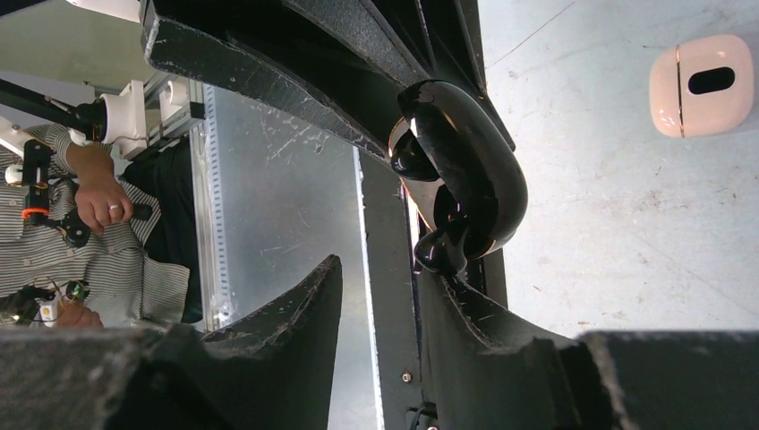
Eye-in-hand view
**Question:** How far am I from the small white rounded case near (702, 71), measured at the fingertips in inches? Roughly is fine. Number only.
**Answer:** 8

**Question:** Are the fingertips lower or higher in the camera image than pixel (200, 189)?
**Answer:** lower

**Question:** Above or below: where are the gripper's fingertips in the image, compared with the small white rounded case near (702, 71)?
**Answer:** below

